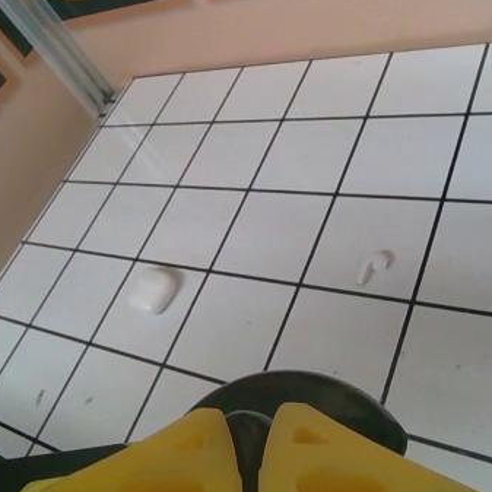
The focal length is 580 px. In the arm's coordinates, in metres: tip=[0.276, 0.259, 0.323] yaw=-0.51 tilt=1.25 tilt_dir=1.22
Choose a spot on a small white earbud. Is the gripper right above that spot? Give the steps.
Small white earbud: pixel (373, 264)
Spot straight below the gripper: below the image
Gap right in the image ≈ -0.024 m
Gap up in the image ≈ 0.268 m
Image right, in the arm's axes = (cos(yaw), sin(yaw)) = (cos(-0.51), sin(-0.51)) = (0.873, -0.488)
Image up, in the arm's axes = (-sin(yaw), cos(yaw)) = (0.488, 0.873)
Move = gap right × image right + gap up × image up = -0.024 × (0.873, -0.488) + 0.268 × (0.488, 0.873) = (0.110, 0.246) m
Goal = tip + move = (0.276, 0.259) + (0.110, 0.246) = (0.386, 0.505) m
Length of the move = √(0.110² + 0.246²) = 0.269 m
Lined up (within 0.02 m)? 0.269 ≥ 0.02, so no
